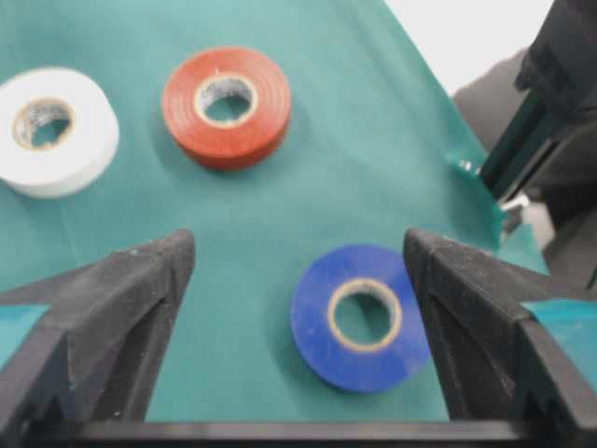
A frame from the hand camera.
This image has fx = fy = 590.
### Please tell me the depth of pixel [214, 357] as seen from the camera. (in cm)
~31.2 cm

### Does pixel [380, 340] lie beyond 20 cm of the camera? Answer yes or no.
yes

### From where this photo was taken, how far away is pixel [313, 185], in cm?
~34.9 cm

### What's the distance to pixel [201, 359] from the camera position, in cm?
~31.2 cm

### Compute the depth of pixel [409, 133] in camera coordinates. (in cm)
~36.1 cm

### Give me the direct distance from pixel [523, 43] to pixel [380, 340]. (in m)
~0.223 m

